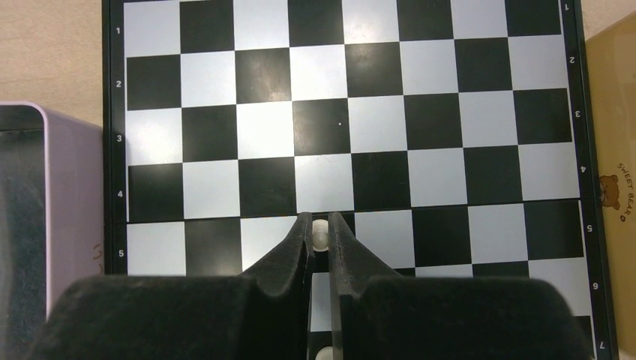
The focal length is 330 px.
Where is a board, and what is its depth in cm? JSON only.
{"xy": [391, 112], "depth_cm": 18.3}
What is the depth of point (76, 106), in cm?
20.0
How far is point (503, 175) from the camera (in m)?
0.181
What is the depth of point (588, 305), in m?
0.177
